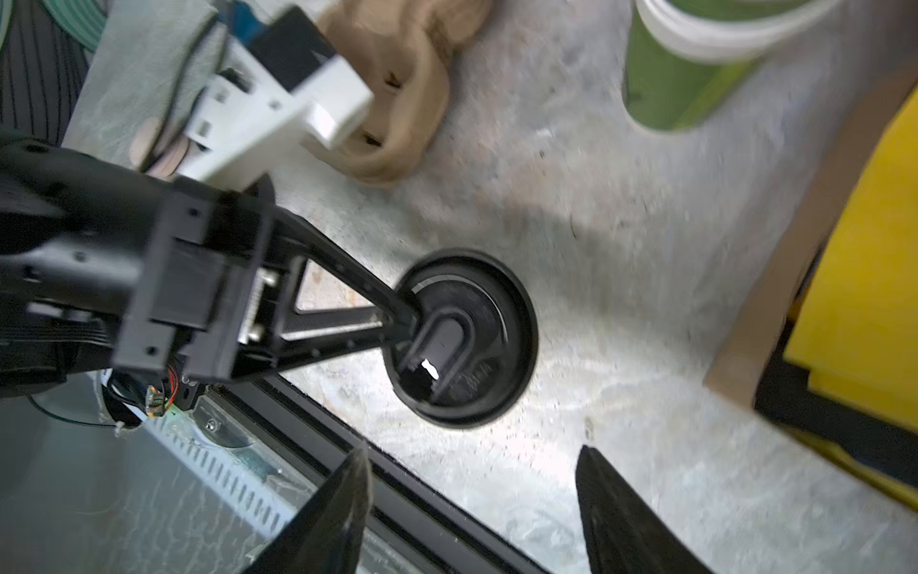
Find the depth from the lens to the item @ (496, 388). 0.16 meters
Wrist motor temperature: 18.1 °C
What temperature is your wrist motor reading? 18.1 °C
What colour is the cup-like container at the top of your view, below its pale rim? It is green.
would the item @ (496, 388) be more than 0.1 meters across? no
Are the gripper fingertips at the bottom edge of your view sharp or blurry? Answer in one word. Blurry
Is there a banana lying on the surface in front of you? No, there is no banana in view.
